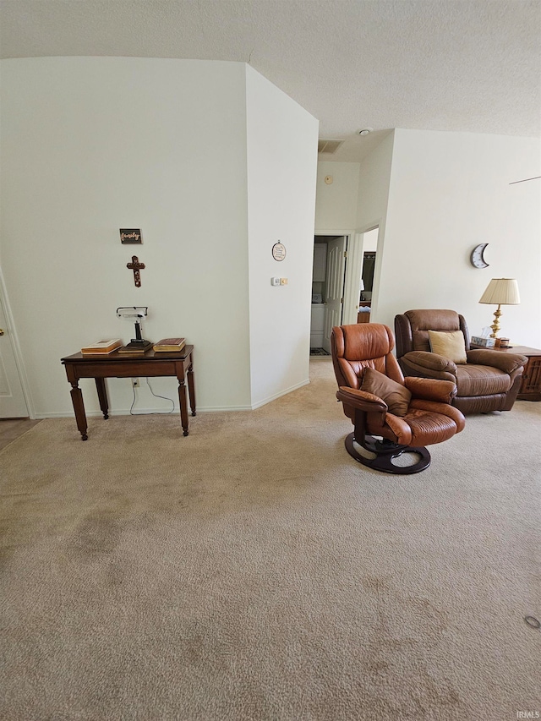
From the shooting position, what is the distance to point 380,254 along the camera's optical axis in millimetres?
3740

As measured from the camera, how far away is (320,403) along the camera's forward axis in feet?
10.7

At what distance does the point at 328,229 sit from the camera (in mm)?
4531

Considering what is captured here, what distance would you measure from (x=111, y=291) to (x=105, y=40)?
5.93 feet

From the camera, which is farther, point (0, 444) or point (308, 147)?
point (308, 147)

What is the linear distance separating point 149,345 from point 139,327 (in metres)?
0.19

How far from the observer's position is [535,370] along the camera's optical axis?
10.7 feet

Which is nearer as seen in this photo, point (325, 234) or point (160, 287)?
point (160, 287)

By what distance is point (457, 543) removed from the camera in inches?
60.4

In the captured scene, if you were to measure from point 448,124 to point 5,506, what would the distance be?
5.37 m

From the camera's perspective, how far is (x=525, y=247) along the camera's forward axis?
383cm

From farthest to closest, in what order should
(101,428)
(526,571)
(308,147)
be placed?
(308,147) → (101,428) → (526,571)

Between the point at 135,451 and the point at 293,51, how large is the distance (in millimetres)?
3387

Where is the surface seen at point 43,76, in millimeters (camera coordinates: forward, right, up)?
(2270, -1783, 2231)

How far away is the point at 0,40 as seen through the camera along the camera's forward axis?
2055mm

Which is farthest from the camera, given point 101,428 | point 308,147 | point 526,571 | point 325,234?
point 325,234

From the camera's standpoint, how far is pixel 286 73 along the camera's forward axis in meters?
2.49

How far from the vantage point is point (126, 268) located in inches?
104

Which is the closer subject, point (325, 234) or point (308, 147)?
point (308, 147)

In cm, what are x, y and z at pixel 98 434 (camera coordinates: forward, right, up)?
(261, -155, -66)

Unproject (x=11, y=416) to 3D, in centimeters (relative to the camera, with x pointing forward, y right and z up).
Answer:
(286, -256, -55)

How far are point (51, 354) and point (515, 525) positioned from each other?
3.78m

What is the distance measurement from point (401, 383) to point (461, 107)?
2973mm
